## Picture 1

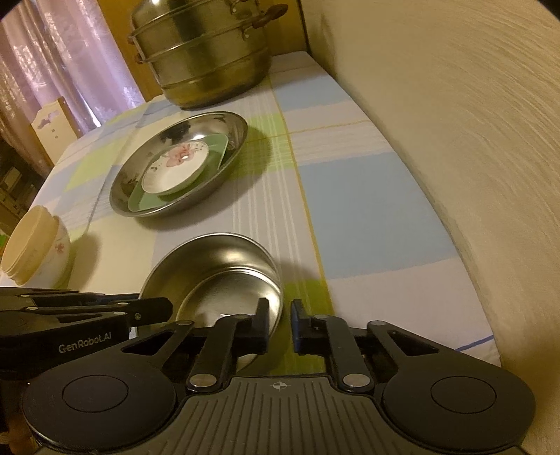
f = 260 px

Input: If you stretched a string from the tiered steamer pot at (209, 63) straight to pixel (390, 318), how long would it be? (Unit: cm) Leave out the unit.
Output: 48.9
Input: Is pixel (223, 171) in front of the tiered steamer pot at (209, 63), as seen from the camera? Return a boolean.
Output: True
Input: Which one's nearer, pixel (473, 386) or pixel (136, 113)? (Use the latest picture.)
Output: pixel (473, 386)
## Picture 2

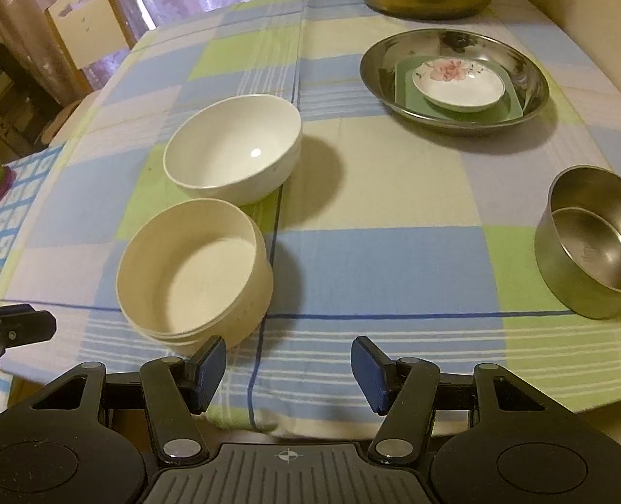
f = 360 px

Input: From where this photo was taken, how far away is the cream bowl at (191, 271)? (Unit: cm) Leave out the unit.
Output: 29.7
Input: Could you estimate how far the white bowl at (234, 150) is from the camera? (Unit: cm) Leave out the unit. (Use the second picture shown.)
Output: 33.5
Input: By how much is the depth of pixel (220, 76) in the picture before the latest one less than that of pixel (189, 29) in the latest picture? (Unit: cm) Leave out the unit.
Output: 22.1
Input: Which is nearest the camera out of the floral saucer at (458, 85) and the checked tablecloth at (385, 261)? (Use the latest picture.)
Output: checked tablecloth
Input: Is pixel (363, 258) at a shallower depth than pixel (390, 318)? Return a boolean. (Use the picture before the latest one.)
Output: False
